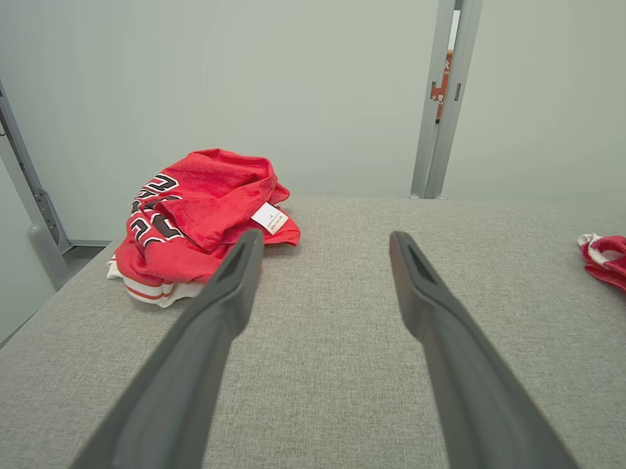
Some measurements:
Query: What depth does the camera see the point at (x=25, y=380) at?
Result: 0.229 m
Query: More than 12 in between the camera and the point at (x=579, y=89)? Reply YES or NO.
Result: YES
